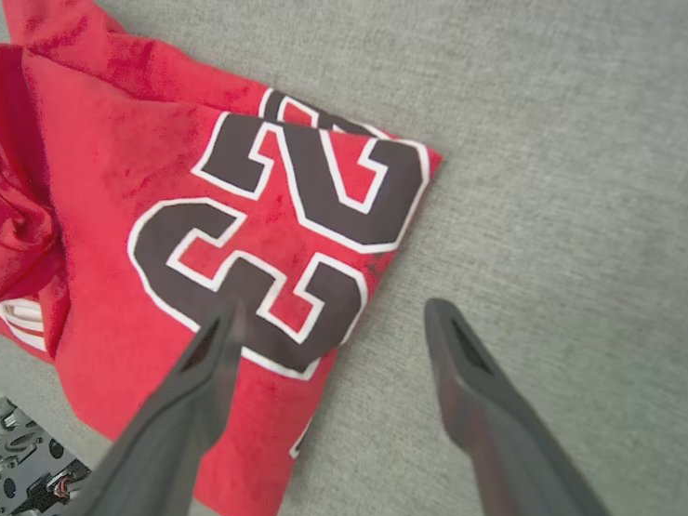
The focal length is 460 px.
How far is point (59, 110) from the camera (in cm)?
17.6
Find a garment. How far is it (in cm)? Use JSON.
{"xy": [154, 189], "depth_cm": 16.4}
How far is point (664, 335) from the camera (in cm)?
12.7
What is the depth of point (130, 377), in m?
0.17
